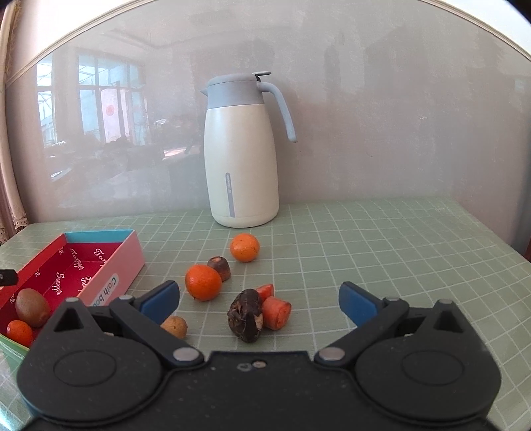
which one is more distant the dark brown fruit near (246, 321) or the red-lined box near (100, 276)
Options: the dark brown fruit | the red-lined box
the red-lined box
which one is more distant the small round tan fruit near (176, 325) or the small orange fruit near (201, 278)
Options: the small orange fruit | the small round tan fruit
the small orange fruit
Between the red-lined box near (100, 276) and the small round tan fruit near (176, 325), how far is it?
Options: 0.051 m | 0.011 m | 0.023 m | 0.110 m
0.110 m
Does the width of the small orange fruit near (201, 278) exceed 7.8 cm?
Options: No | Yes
No
